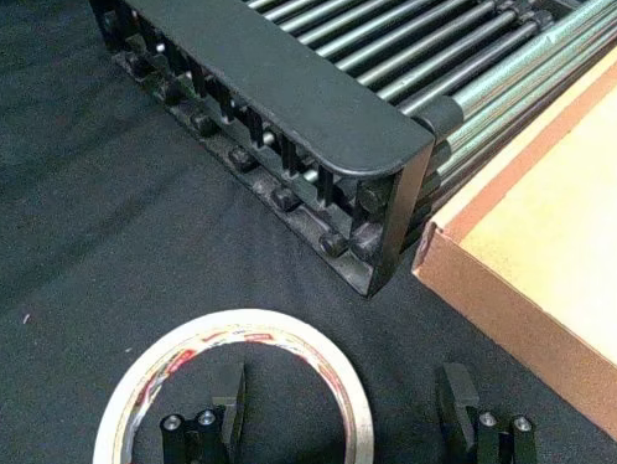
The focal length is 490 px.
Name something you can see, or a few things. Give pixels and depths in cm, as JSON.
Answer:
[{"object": "white tape", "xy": [138, 403], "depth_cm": 17.5}, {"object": "brown box", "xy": [509, 313], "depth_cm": 17.3}, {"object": "black box", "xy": [252, 66], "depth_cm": 15.2}]

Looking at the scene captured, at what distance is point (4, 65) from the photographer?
29.4 centimetres

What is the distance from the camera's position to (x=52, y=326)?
7.76 inches

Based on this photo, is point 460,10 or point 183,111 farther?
point 460,10

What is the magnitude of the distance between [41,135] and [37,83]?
0.045 meters

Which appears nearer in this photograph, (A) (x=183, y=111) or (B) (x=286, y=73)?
(B) (x=286, y=73)

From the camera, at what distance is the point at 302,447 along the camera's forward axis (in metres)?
0.170

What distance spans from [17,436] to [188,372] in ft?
0.200

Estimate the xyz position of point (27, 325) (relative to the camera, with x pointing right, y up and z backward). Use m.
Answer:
(-0.112, -0.037, -0.198)

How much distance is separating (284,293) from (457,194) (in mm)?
81

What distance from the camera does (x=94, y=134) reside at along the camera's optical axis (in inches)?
10.25

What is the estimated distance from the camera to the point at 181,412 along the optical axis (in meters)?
0.177

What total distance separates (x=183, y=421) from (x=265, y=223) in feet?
0.321

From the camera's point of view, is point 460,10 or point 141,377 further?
point 460,10

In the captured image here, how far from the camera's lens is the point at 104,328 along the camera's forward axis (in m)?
0.197

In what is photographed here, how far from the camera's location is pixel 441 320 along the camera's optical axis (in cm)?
19.7

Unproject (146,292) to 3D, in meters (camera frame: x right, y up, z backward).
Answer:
(-0.067, -0.025, -0.206)

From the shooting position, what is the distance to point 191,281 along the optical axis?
0.687 feet
